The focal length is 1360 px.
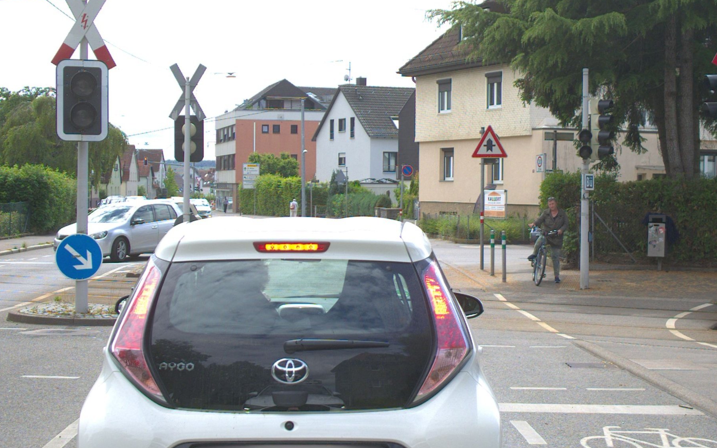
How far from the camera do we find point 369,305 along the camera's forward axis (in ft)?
16.5

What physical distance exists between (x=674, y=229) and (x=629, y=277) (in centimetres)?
148

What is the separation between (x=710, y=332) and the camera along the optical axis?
18.9m

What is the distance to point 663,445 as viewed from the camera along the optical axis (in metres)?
8.98

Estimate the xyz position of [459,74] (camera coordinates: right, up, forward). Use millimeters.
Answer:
(4151, 6108, 55788)

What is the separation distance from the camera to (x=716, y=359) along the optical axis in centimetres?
1443

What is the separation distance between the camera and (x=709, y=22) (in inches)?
967

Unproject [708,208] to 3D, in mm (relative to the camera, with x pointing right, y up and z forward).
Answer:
(7083, 320, 27638)

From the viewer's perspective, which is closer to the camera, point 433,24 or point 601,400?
point 601,400

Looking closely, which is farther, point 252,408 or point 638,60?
point 638,60

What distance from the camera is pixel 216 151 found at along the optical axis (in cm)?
3004

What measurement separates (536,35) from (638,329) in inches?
349

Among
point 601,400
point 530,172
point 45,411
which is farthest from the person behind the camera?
point 530,172

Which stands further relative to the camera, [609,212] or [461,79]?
[461,79]

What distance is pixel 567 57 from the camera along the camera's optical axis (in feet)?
84.0

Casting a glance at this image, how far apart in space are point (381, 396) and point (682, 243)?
23.8 meters

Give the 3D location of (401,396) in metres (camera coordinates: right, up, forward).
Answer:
(0.16, -0.63, 4.99)

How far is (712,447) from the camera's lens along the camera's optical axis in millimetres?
8978

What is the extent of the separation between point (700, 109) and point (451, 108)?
28697mm

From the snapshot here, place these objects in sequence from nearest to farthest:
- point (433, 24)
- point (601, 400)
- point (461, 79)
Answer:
point (601, 400), point (433, 24), point (461, 79)

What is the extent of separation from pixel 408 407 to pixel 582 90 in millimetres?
26372

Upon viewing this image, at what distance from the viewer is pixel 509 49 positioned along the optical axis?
27385 millimetres

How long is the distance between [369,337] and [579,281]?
21.8m
